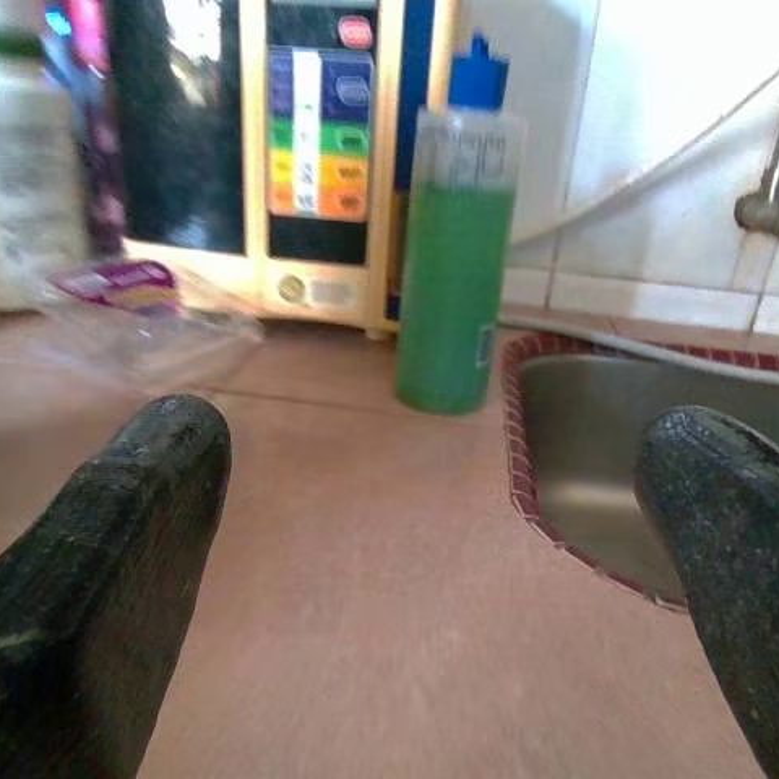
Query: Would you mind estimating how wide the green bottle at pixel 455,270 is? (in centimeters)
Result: 5cm
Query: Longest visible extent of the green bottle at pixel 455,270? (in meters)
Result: 0.20m
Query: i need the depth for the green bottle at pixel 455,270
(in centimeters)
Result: 35cm
